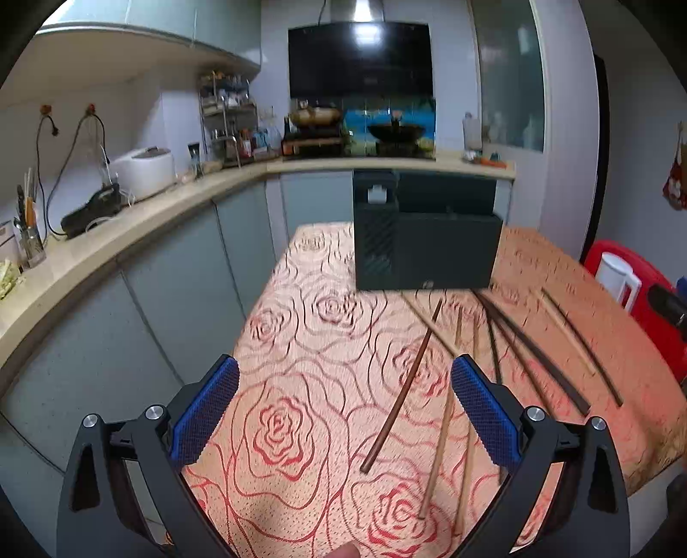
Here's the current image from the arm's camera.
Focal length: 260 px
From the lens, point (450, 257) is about 0.344m away.
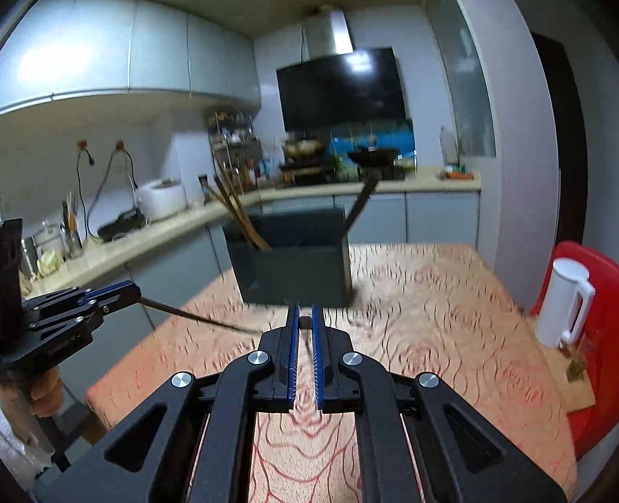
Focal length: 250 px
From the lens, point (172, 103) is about 1.059m away.
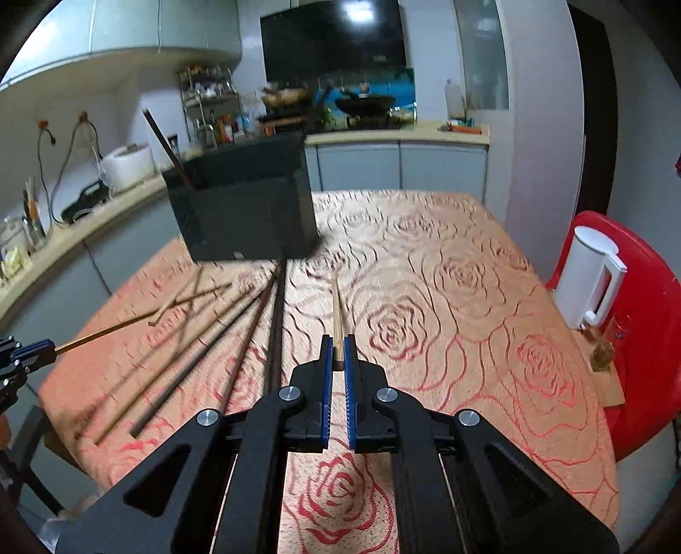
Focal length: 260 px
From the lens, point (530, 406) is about 0.144m away.
